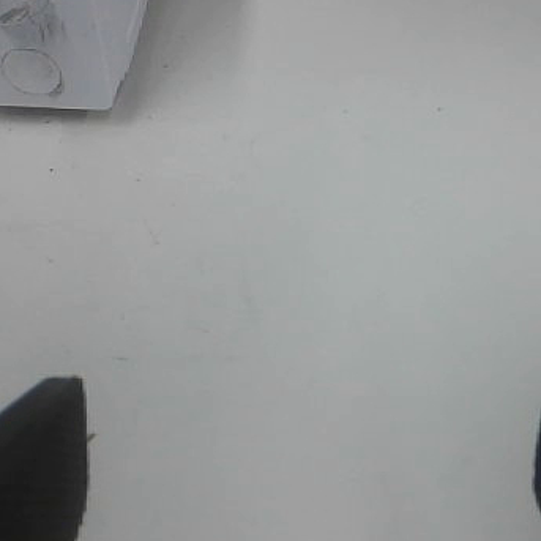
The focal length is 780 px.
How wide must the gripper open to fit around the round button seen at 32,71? Something like 3.6 cm.
